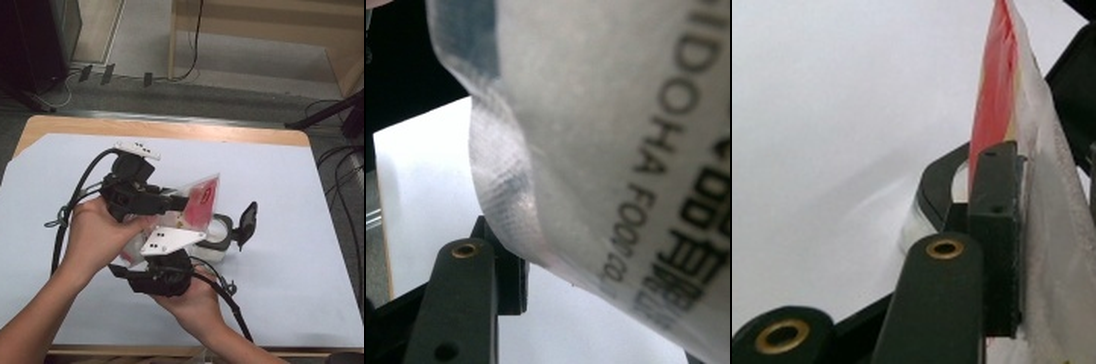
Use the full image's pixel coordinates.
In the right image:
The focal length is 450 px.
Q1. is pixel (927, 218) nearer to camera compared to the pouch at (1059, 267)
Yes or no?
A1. no

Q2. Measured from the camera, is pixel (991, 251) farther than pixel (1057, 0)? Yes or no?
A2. no

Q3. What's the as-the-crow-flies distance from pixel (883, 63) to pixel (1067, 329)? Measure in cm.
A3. 33.0 centimeters

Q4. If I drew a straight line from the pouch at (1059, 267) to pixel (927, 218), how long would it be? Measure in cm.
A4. 16.3 centimeters

